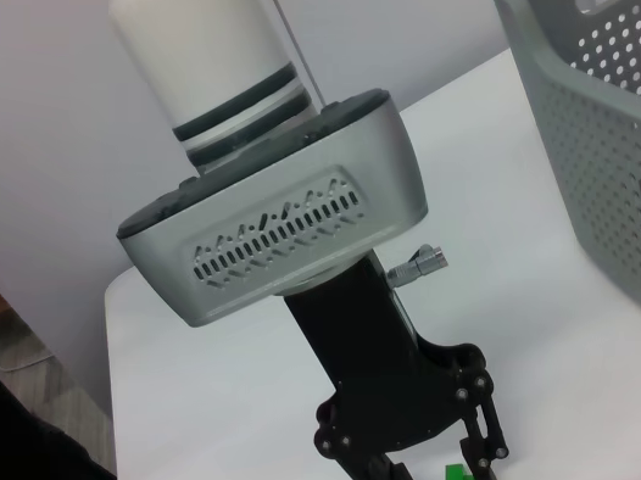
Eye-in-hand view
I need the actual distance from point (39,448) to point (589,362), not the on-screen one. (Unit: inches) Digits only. 23.3
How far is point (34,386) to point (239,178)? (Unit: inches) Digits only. 85.3
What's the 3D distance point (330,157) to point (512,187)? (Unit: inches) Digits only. 14.9
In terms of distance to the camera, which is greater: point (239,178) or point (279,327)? point (279,327)
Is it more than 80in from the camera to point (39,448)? nope
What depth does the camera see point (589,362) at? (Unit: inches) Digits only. 16.8
